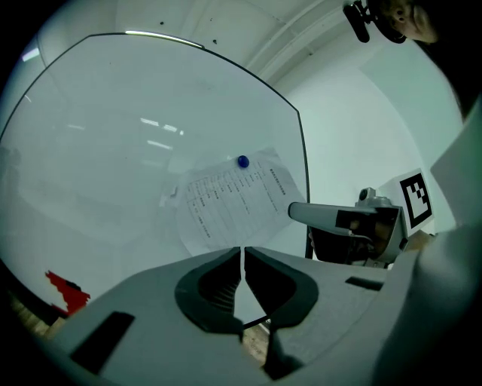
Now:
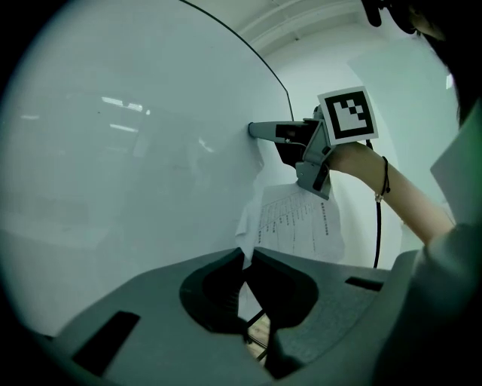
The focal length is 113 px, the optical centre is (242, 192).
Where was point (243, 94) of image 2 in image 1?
[236, 127]
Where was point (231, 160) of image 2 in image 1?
[215, 187]
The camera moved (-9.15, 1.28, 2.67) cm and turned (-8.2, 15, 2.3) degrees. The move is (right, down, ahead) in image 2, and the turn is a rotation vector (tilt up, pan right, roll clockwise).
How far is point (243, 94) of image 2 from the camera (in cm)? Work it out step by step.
Same point in image 1: (236, 127)
Lens distortion: too large to triangulate
Depth by eye: about 20.5 cm
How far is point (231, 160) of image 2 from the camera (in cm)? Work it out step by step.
Same point in image 1: (215, 187)
Lens distortion: small
Without the rotation = (215, 187) rotated by (8.2, -15, -2.3) degrees = (179, 171)
Shift in x = 179 - 231 = -52 px
Pixels from centre = 179 - 242 = -63 px
Depth = (focal length * move right - pixels from centre * move ahead) / shift = (113 * (-9.15) - (-63) * 2.67) / (-52) = (-1033.95 - (-168.21)) / (-52) = -865.74 / (-52) = 16.6 cm
